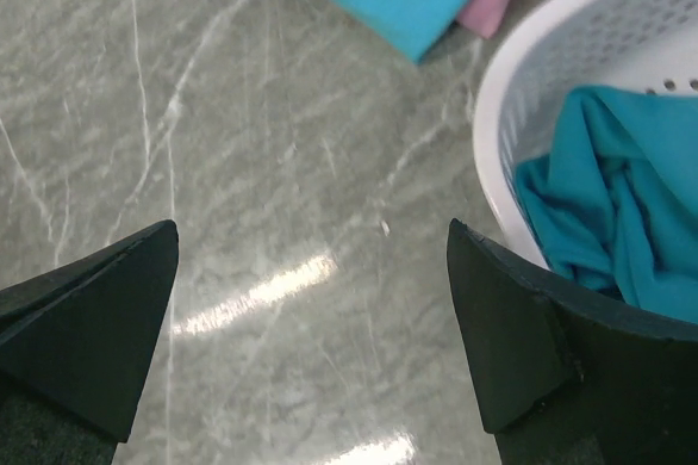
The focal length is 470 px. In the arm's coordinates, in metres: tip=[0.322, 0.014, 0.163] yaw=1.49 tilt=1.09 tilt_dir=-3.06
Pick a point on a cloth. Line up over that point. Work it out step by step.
Cloth: pixel (609, 202)
Where the gripper would land: (396, 251)
Gap right in the picture ≈ 0.113 m
Gap up in the picture ≈ 0.021 m
Picture right, in the arm's axes = (cos(yaw), sin(yaw)) = (cos(1.49), sin(1.49)) = (0.081, 0.997)
Picture up, in the arm's axes = (-sin(yaw), cos(yaw)) = (-0.997, 0.081)
Move = gap right × picture right + gap up × picture up = 0.113 × (0.081, 0.997) + 0.021 × (-0.997, 0.081) = (-0.012, 0.114) m
Goal = tip + move = (0.322, 0.014) + (-0.012, 0.114) = (0.310, 0.128) m
Distance to move = √((-0.012)² + 0.114²) = 0.115 m
Lined up to begin with (within 0.02 m)? 0.115 ≥ 0.02, so no
